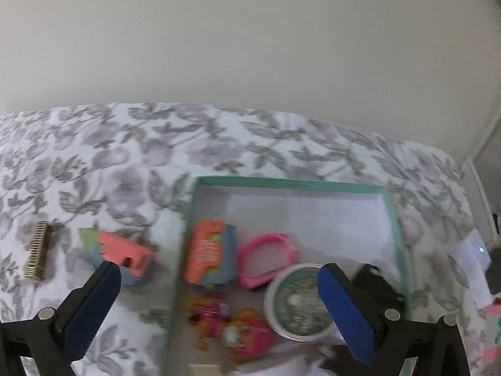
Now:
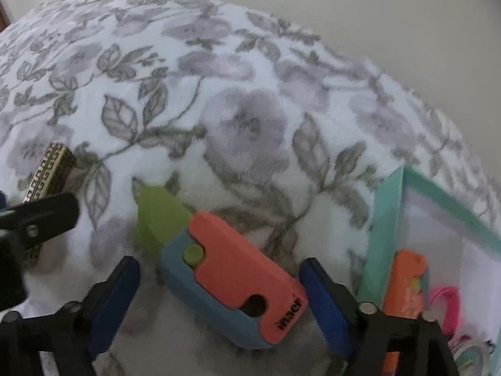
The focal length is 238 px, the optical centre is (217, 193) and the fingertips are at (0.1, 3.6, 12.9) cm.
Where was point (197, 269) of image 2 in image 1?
[104, 255]
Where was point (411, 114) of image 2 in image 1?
[242, 131]
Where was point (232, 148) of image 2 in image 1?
[118, 201]
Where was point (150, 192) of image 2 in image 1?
[84, 231]
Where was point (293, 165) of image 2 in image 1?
[147, 200]
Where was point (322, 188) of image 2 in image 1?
[164, 206]
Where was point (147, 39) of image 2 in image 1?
[75, 149]
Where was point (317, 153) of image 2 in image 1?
[160, 189]
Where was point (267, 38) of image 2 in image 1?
[139, 126]
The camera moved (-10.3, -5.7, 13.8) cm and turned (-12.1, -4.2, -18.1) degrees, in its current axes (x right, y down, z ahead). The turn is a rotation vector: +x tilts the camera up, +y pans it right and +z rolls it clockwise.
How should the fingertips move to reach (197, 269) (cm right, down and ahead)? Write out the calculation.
In image 1: (104, 255)
Lens distortion: large, but it has little effect on this depth
With the camera's turn undone = (104, 255) rotated by (12.1, 4.2, 18.1) degrees = (121, 170)
Shift in y = 170 - 269 = -99 px
Pixels from centre = 170 - 193 = -23 px
Depth = (focal length × move down - pixels from centre × move ahead) / shift = (238 × (-5.7) - (-23) × 13.8) / (-99) = (-1356.6 - (-317.4)) / (-99) = -1039.2 / (-99) = 10.5 cm
Right of the camera = (x - centre x) × depth / focal length = (197 - 217) × 10.5 / 238 = -0.9 cm
Down from the camera = (y - centre y) × depth / focal length = (269 - 193) × 10.5 / 238 = 3.4 cm
Offset = (right, down, depth) - fingertips = (-0.9, 3.4, 10.5) - (0.1, 3.6, 12.9) = (-1.0, -0.2, -2.4) cm
Is that point where the fingertips would close? yes
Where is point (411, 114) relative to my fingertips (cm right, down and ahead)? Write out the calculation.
In image 1: (242, 131)
Lens distortion: too large to triangulate
Estimated depth ≈ 17.6 cm
Right of the camera ≈ 20.2 cm
Down from the camera ≈ -8.3 cm
Offset = (right, down, depth) - fingertips = (20.2, -8.3, 17.6) - (0.1, 3.6, 12.9) = (20.1, -11.9, 4.7) cm
Is that point where the fingertips would close? no
